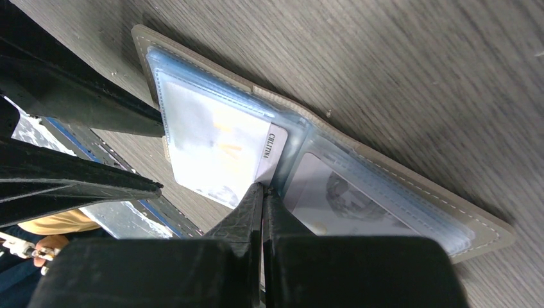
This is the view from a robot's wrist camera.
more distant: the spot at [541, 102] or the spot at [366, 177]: the spot at [366, 177]
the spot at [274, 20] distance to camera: 86 mm
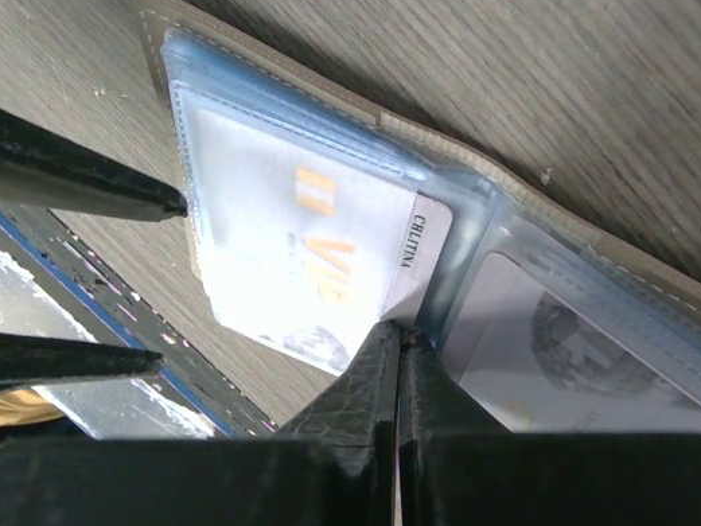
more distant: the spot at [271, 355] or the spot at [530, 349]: the spot at [271, 355]
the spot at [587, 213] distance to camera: 96 mm
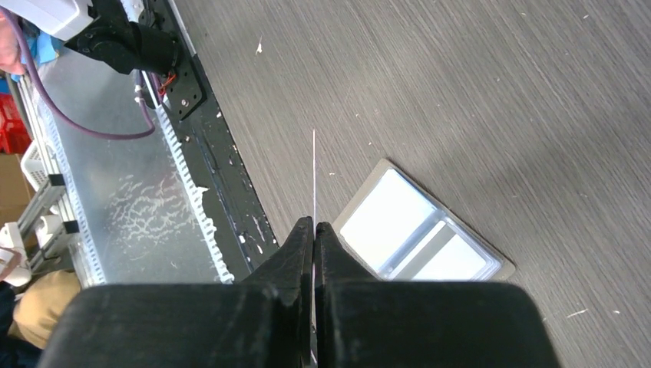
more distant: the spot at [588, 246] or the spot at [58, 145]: the spot at [58, 145]
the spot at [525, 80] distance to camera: 276 mm
